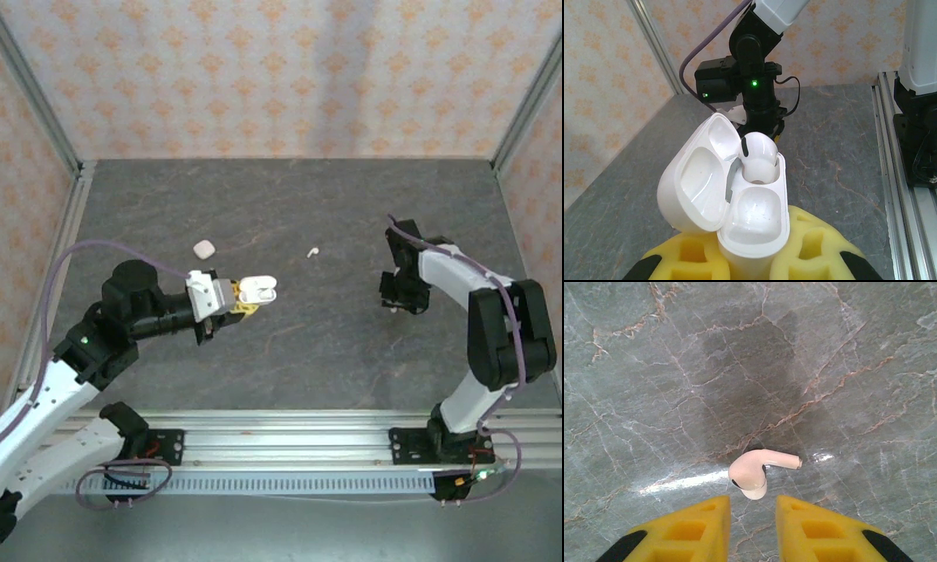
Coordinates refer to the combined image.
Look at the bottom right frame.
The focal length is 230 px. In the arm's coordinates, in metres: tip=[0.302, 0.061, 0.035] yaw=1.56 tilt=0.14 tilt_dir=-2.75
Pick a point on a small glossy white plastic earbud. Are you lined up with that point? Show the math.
Small glossy white plastic earbud: at (750, 472)
Where the gripper would land: (754, 492)
Offset right in the picture ≈ -0.001 m
Offset up in the picture ≈ 0.010 m
Picture right, in the arm's axes = (cos(yaw), sin(yaw)) = (cos(1.56), sin(1.56)) = (0.011, 1.000)
Picture up, in the arm's axes = (-sin(yaw), cos(yaw)) = (-1.000, 0.011)
Move = offset right * picture right + offset up * picture up = -0.001 * (0.011, 1.000) + 0.010 * (-1.000, 0.011) = (-0.010, -0.001) m
New position = tip + move = (0.302, 0.061) + (-0.010, -0.001) = (0.292, 0.060) m
Distance to move = sqrt((-0.010)^2 + (-0.001)^2) = 0.010 m
Lined up (within 0.02 m)? 0.010 < 0.02, so yes
